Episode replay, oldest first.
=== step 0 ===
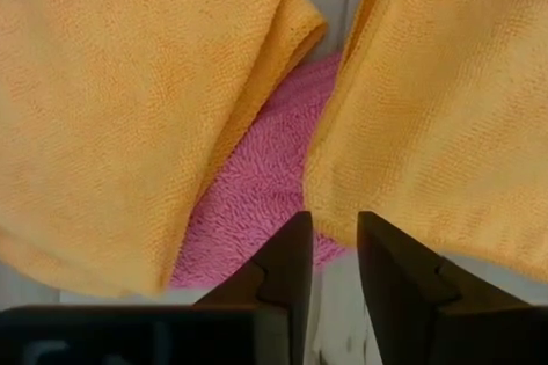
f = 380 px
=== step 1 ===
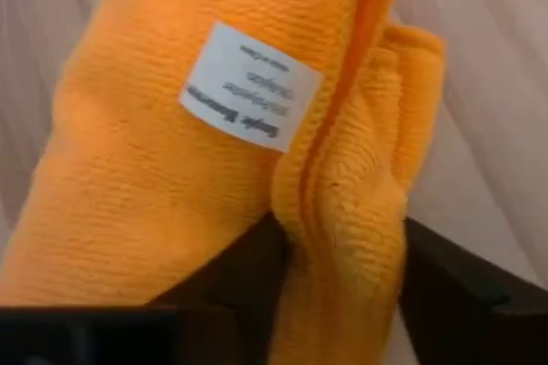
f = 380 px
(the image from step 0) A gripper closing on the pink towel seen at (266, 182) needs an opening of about 3.6 centimeters.
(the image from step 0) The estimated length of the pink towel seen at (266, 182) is 11.3 centimeters.
